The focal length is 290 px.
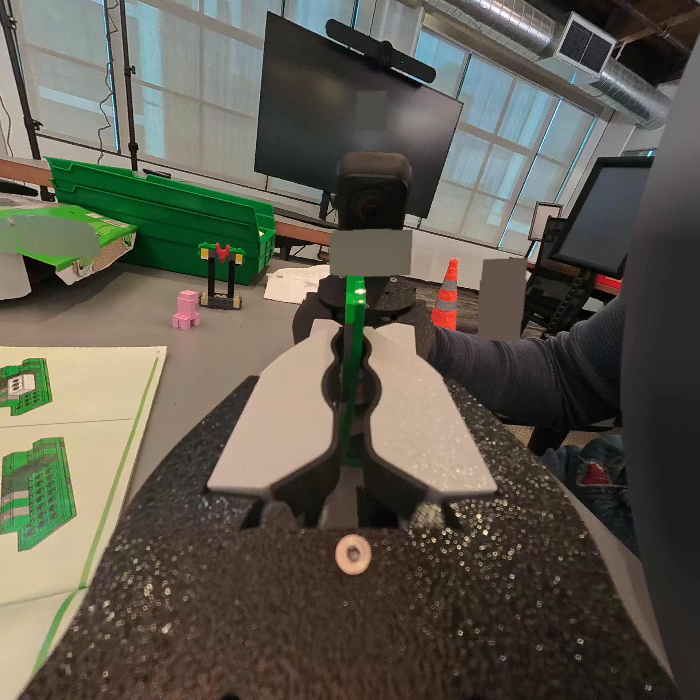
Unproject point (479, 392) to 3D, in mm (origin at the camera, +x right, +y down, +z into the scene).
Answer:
(143, 47, 324)

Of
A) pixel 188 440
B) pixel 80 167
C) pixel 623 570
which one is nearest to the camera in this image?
pixel 188 440

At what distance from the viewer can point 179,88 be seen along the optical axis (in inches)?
120.78

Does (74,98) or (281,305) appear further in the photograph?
(74,98)

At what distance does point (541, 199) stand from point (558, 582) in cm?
621.5

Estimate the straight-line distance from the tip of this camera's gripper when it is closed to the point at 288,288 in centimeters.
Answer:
39.0

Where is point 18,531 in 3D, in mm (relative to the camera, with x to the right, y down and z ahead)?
(-147, 81, 130)

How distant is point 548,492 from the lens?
6.3 centimetres

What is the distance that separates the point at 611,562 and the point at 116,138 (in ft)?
15.123

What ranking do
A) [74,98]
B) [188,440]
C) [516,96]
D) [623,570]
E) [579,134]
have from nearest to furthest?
1. [188,440]
2. [623,570]
3. [74,98]
4. [516,96]
5. [579,134]

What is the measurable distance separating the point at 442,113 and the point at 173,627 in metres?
3.465

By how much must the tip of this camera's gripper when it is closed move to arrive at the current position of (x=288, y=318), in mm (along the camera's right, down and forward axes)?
(-90, -37, 286)

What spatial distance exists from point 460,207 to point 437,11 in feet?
6.978

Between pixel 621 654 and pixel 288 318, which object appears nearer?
pixel 621 654

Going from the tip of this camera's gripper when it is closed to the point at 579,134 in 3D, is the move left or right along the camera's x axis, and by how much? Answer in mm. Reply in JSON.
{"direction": "right", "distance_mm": 3478}

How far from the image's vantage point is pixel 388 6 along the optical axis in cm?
301.4

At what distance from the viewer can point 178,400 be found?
0.229m

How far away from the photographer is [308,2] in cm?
302.0

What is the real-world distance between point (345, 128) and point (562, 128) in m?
3.977

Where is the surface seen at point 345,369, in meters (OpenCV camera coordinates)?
(-0.002, 0.008, 0.115)

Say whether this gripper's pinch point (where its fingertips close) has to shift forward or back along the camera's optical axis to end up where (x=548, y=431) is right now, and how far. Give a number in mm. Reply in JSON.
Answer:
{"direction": "forward", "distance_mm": 358}

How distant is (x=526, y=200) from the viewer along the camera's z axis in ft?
15.593

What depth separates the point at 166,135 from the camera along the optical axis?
3212 mm

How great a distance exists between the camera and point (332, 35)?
2072 mm

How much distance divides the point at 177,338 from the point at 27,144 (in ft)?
14.409

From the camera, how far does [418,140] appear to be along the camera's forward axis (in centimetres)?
266.2
